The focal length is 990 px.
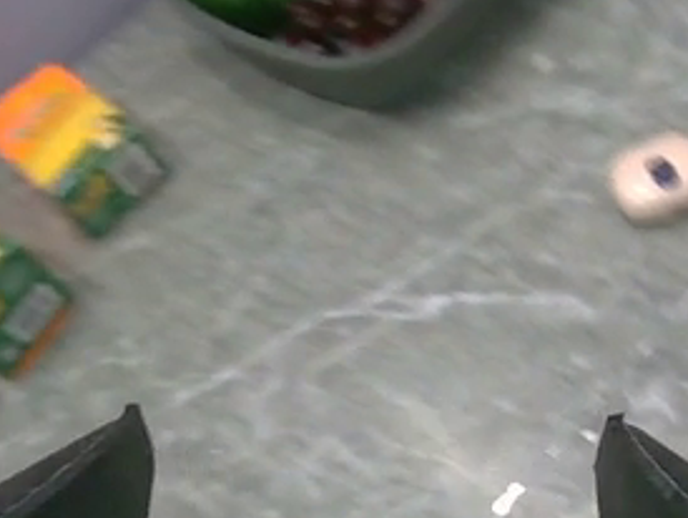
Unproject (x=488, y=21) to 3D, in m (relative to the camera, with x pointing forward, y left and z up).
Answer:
(0.658, -0.096, 0.156)

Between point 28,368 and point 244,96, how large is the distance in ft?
0.779

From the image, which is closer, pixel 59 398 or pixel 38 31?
pixel 59 398

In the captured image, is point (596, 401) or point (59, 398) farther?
point (59, 398)

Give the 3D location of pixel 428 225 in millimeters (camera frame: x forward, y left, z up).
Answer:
(596, -51, 20)

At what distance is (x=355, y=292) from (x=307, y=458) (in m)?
0.105

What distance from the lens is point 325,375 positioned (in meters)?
0.561

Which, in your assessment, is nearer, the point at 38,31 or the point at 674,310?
the point at 674,310

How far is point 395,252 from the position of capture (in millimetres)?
592

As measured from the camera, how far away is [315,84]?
655 millimetres

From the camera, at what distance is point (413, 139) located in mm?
636

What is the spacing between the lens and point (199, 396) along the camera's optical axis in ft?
1.918

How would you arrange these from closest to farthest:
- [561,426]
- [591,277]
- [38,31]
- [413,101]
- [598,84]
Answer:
[561,426]
[591,277]
[598,84]
[413,101]
[38,31]

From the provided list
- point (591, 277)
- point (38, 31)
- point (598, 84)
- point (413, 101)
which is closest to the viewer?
point (591, 277)

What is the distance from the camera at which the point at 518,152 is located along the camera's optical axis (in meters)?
0.601

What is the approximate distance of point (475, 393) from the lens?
20.56 inches

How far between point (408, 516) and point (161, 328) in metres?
0.211

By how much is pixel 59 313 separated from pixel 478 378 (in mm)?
286

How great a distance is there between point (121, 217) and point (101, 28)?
22.6 cm

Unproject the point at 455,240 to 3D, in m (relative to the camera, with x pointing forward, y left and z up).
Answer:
(0.582, -0.066, 0.011)

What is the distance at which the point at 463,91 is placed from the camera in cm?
64.3

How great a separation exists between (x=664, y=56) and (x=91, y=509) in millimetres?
552

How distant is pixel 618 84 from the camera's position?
0.604 metres
